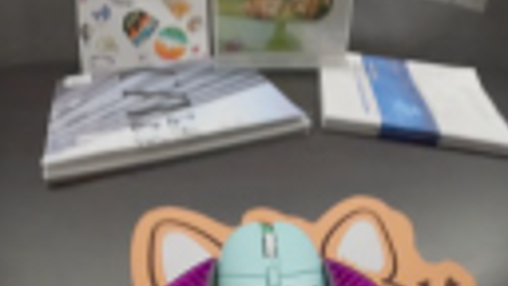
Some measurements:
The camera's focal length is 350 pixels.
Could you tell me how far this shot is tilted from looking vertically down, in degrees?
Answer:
54°
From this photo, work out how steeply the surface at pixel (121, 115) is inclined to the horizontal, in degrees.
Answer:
1°
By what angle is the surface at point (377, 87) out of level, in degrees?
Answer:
2°
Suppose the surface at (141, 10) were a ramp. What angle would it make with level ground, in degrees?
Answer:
73°
